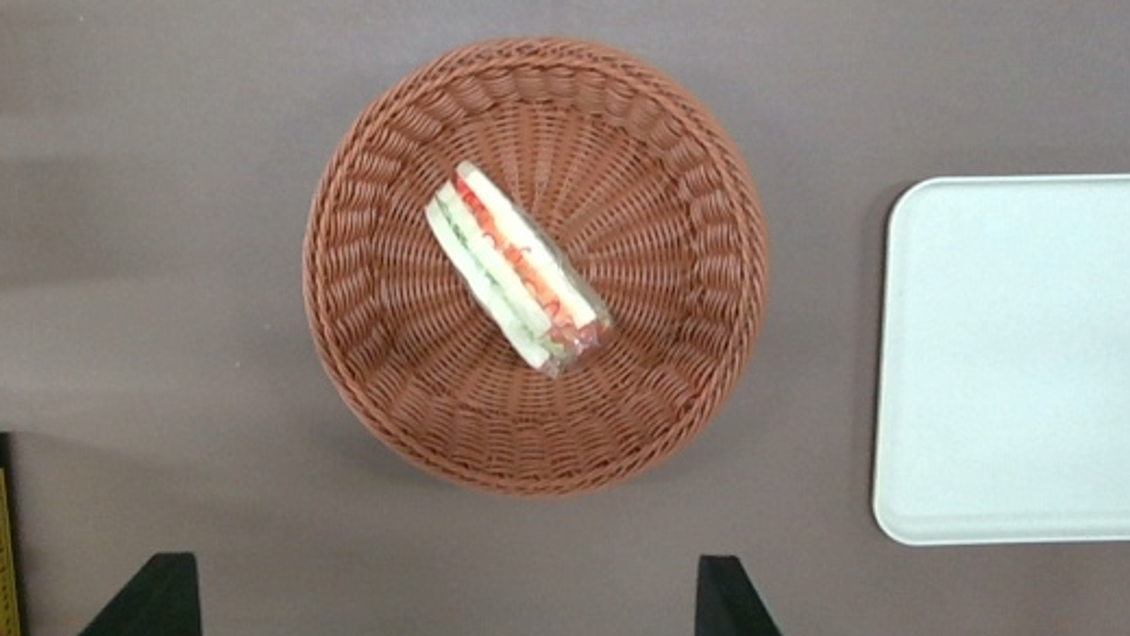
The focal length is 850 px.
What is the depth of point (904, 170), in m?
0.577
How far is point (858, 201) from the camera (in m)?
0.581
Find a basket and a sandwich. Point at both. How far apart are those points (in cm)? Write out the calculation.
Basket: pixel (382, 329), depth ≈ 58.3 cm
Sandwich: pixel (512, 266), depth ≈ 49.0 cm
Offset in the image plane ≈ 9.9 cm
Depth offset = 58.3 - 49.0 = 9.3 cm
Distance = √(offset in the image plane² + depth offset²) = √(9.9² + 9.3²) = 13.6 cm
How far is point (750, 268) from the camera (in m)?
0.532
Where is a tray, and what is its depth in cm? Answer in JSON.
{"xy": [1046, 351], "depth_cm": 59.6}
